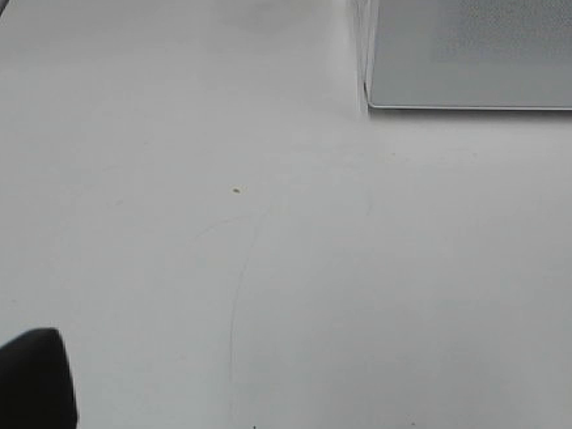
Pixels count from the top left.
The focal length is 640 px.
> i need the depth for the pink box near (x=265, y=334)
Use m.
not in frame
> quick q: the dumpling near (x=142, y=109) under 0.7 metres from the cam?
not visible
